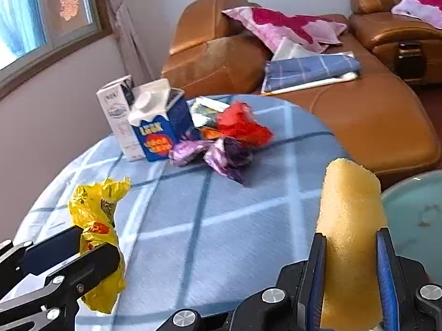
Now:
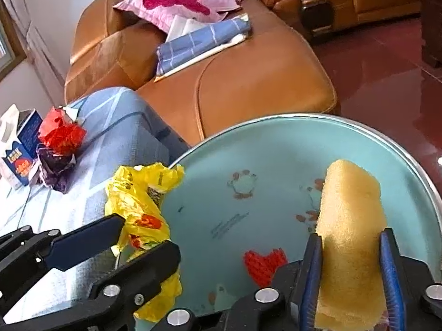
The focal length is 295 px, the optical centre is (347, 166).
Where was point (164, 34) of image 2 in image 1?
[270, 52]
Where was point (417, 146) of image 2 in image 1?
out of view
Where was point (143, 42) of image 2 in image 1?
[250, 54]
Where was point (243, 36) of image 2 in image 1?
[354, 75]
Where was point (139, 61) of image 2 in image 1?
[245, 71]
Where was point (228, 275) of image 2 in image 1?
hidden
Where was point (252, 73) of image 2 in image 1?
[367, 114]
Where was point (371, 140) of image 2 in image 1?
out of view
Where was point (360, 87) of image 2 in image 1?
out of view
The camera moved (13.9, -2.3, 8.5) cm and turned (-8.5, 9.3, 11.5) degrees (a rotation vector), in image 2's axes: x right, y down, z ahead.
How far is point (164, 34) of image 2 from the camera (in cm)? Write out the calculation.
Match in image 1: (270, 52)
Lens distortion: too large to triangulate
Depth by eye ~ 106.2 cm
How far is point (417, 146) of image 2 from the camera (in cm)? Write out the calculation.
Match in image 1: out of view, so can't triangulate
Depth by eye ~ 103.9 cm
